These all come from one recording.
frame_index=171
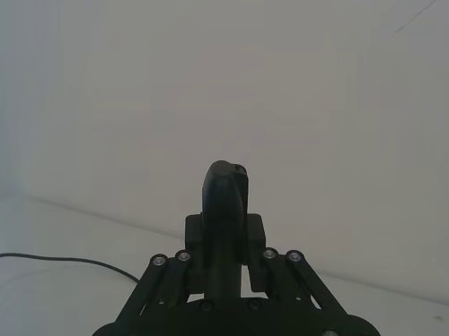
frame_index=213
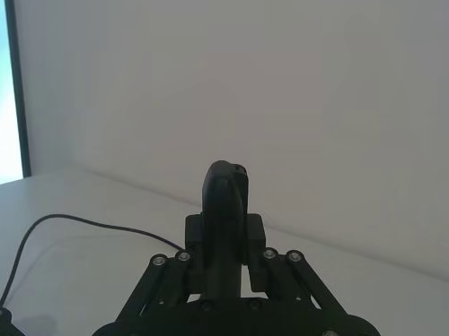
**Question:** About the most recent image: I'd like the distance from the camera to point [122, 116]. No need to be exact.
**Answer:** The depth of point [122, 116] is 68cm.

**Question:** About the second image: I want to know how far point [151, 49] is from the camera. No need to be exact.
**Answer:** Seen from the camera, point [151, 49] lies at a depth of 59cm.

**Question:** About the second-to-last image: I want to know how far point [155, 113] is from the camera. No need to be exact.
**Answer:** Seen from the camera, point [155, 113] lies at a depth of 59cm.

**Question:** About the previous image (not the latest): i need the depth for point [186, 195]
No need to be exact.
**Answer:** From the lens, point [186, 195] is about 61cm away.

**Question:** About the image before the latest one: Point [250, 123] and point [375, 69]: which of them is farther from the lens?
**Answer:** For point [250, 123] versus point [375, 69], the deeper object is point [250, 123].

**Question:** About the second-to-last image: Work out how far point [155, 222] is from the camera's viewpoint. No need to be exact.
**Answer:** Point [155, 222] sits 66cm from the camera.

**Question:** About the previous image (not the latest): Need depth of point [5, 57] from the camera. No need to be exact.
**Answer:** Point [5, 57] has a depth from the camera of 70cm.

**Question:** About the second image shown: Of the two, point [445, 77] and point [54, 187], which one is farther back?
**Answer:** Comparing point [54, 187] and point [445, 77], the more distant object is point [54, 187].

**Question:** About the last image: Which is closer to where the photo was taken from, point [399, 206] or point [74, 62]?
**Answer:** The nearer to the camera, of point [399, 206] and point [74, 62], is point [399, 206].

